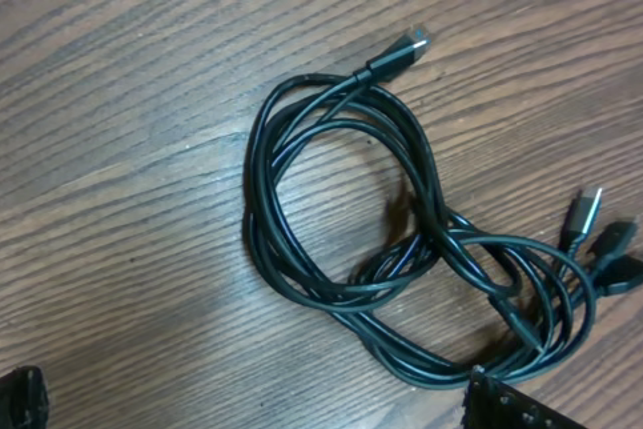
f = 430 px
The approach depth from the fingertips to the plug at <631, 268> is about 13.0cm.
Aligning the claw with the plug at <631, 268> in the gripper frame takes 19.9cm to the right and 4.3cm down.
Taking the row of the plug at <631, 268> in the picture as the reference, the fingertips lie below it.
